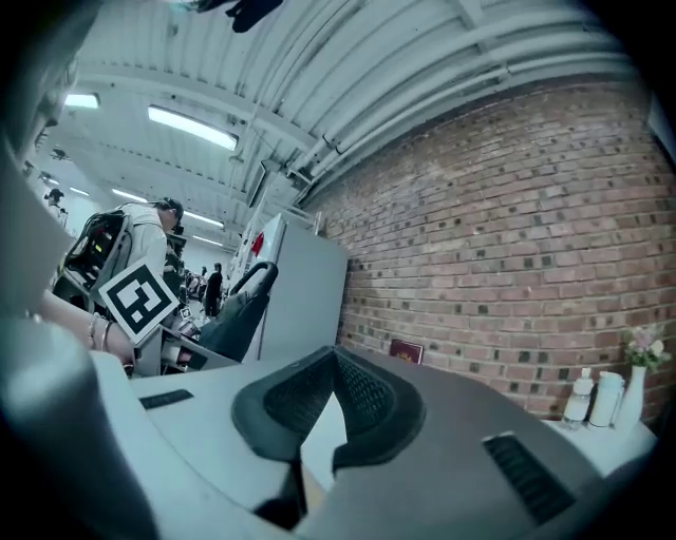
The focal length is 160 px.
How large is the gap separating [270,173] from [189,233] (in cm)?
389.8

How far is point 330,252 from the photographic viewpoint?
103.2cm

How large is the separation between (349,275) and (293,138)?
160.1 centimetres

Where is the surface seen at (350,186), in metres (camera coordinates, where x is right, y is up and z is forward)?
(0.140, 0.849, 1.491)

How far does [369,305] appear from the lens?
0.977 meters

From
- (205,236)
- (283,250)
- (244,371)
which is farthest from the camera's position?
(205,236)

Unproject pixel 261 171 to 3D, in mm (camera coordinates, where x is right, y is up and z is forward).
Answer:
(-1028, 1370, 1880)

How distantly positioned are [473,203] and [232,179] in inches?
136.96

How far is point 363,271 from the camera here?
1.083 m

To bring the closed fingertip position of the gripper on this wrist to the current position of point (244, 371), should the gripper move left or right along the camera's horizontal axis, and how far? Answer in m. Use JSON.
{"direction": "left", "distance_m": 0.041}

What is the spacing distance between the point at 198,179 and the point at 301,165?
2.445m

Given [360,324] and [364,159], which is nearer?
[360,324]

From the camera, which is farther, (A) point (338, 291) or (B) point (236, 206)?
(B) point (236, 206)

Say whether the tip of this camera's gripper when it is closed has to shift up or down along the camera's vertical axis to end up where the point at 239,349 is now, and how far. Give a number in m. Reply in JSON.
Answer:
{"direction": "down", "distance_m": 0.057}

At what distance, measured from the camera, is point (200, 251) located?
423.3 centimetres

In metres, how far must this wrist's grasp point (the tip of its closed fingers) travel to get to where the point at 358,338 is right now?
0.953

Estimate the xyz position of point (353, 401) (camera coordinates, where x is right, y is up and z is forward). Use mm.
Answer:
(10, -80, 81)

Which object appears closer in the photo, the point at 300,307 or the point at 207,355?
the point at 207,355

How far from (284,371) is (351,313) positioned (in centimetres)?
104.1

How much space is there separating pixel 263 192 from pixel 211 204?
2.145m

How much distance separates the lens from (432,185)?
80.4cm

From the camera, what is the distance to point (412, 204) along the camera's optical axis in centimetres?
89.5

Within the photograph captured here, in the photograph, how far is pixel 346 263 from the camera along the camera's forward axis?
1124 millimetres

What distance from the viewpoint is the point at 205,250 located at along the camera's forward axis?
4.307 m

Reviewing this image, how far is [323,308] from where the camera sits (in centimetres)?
98.0

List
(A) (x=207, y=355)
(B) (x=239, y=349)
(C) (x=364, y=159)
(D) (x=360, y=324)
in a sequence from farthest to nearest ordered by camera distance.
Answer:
(C) (x=364, y=159) > (D) (x=360, y=324) > (B) (x=239, y=349) > (A) (x=207, y=355)

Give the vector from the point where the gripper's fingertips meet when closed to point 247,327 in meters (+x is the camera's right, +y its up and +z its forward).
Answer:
(-0.126, -0.032, 0.109)
